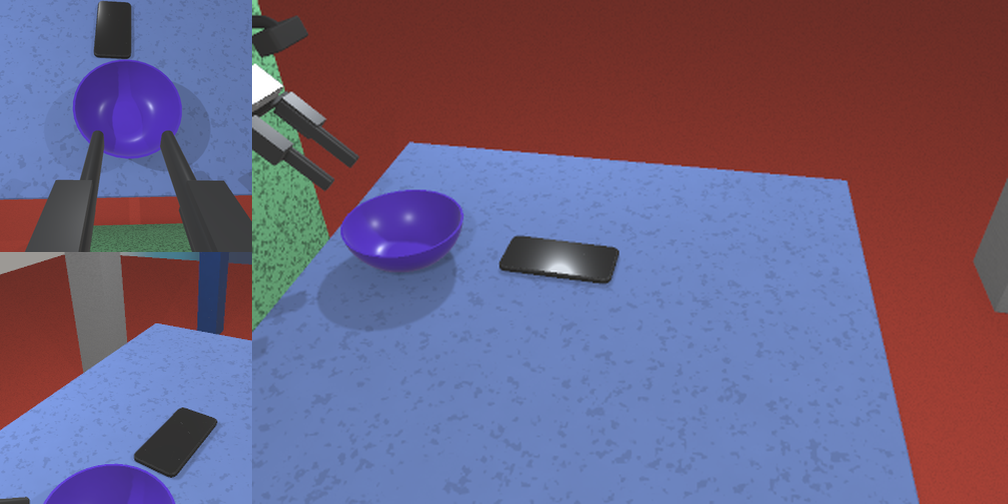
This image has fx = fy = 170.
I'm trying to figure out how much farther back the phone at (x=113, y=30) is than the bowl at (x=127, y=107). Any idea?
About 4.8 cm
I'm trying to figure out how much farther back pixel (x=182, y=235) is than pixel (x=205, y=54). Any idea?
About 44.5 cm
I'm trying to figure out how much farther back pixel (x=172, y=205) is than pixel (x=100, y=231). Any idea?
About 19.6 cm
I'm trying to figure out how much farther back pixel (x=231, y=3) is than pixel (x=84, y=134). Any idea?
About 18.2 cm
